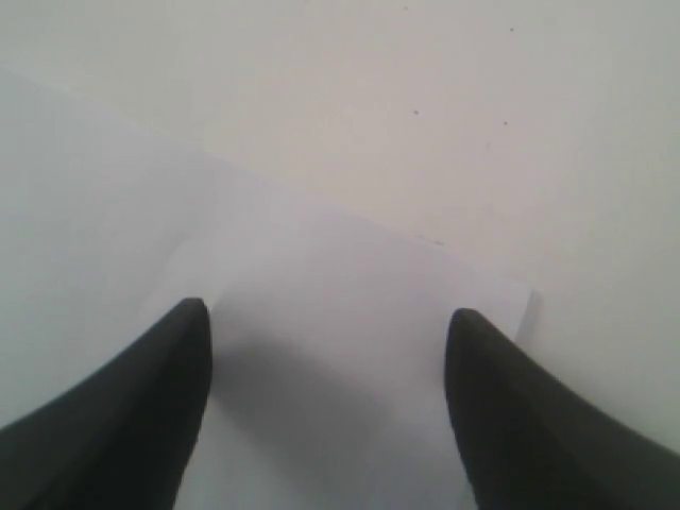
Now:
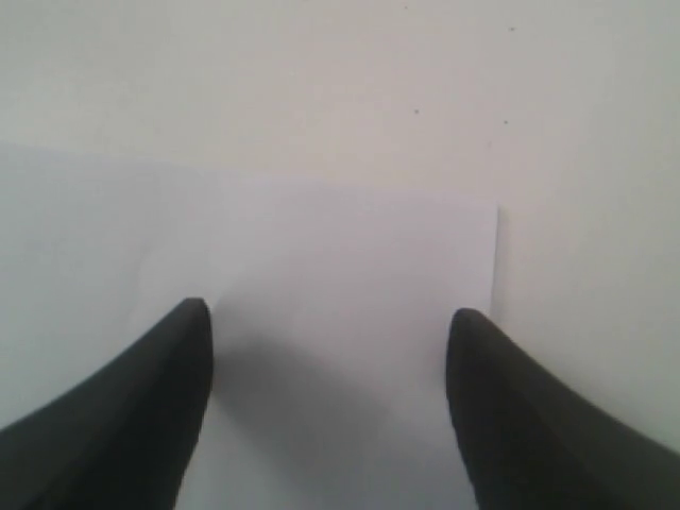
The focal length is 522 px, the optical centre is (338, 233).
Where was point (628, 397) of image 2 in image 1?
[628, 399]
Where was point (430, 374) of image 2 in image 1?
[430, 375]
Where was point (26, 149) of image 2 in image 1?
[27, 150]
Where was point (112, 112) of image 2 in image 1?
[113, 113]
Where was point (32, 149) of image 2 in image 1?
[34, 150]
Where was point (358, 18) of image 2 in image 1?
[358, 20]
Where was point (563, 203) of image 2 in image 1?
[563, 204]
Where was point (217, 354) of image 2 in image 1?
[216, 355]
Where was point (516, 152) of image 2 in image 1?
[516, 153]
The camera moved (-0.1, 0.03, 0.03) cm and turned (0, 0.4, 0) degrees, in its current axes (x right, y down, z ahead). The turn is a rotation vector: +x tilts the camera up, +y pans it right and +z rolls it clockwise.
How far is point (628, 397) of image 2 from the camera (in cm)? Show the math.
Same point in image 1: (628, 399)
Lens distortion: small
Without the rotation = (628, 399) rotated by (0, -0.4, 0) degrees = (623, 398)
Disparity in x = 623 - 628 = -5 px, too small to triangulate
Estimated depth ≈ 13.1 cm
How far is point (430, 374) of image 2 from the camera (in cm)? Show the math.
Same point in image 1: (430, 375)
Lens distortion: small
Without the rotation = (430, 375) rotated by (0, -0.4, 0) degrees = (426, 375)
Disparity in x = 426 - 430 = -4 px, too small to triangulate
Estimated depth ≈ 13.0 cm
